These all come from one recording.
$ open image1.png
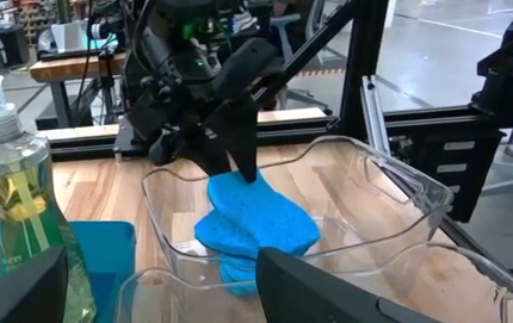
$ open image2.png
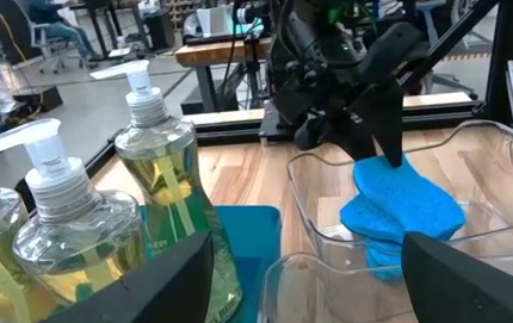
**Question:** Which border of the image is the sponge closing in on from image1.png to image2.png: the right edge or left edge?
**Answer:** right edge

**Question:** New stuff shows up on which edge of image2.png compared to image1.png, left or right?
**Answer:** left

